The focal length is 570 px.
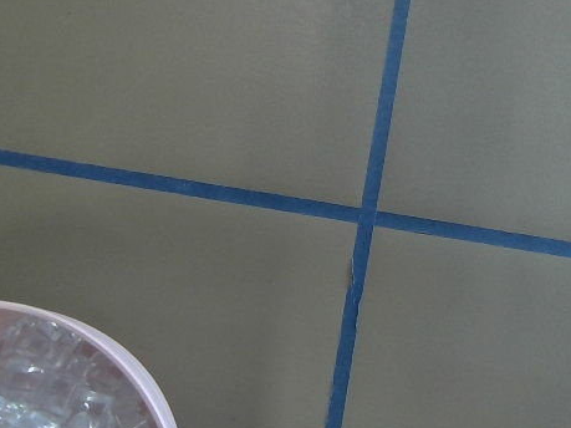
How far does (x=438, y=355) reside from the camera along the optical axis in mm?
361

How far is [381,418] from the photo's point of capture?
0.361m

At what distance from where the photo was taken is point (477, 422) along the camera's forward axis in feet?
1.171

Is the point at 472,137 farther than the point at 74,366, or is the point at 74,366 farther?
the point at 472,137

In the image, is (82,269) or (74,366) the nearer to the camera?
(74,366)

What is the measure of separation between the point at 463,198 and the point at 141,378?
22.1cm

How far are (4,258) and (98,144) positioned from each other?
9.5 centimetres

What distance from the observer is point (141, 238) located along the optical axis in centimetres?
37.9

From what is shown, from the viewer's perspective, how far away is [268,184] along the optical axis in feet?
1.234

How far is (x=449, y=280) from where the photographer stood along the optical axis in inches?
14.33

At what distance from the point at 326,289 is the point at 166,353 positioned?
11.0cm

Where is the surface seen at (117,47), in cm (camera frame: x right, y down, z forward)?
(-11.2, -11.1, 38.9)

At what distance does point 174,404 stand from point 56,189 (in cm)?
15.9

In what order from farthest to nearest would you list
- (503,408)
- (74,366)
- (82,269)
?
(82,269) → (503,408) → (74,366)

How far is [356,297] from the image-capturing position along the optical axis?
1.205ft

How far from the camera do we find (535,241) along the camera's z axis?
362 mm

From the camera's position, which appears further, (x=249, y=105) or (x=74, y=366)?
(x=249, y=105)

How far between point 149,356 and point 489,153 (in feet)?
0.835

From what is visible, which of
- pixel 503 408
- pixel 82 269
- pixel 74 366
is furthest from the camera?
pixel 82 269

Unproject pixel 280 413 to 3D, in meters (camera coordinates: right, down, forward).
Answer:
(-0.003, 0.126, 0.365)

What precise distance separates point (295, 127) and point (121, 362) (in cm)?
18.2

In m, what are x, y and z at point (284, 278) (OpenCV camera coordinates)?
(-0.001, 0.041, 0.371)

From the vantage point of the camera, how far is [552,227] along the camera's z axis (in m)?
0.362
